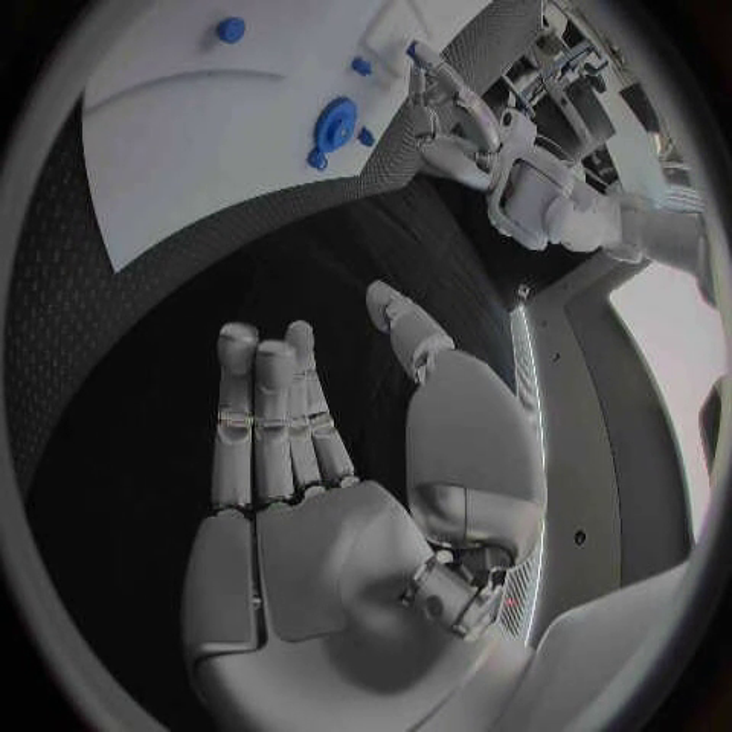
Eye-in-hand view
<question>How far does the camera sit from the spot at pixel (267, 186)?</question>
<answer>approximately 0.185 m</answer>
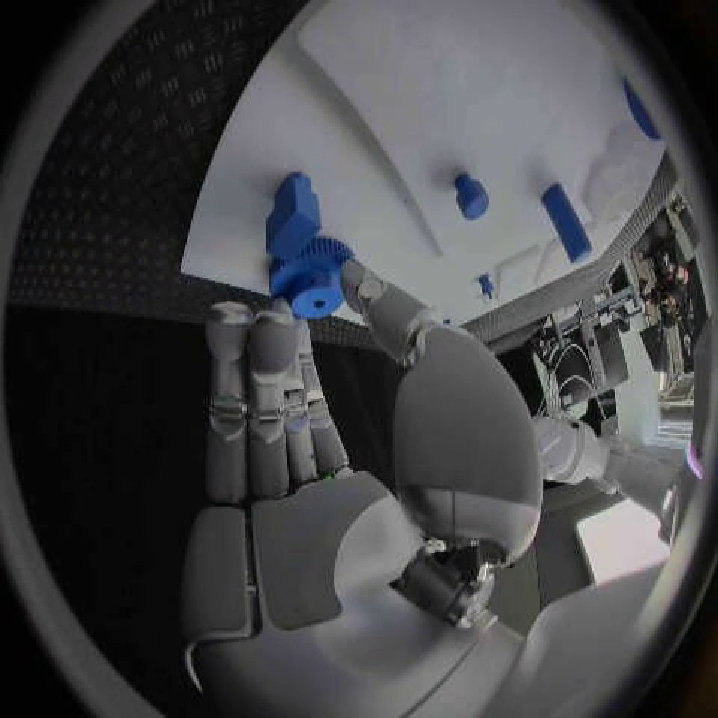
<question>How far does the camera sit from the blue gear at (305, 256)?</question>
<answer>approximately 0.102 m</answer>
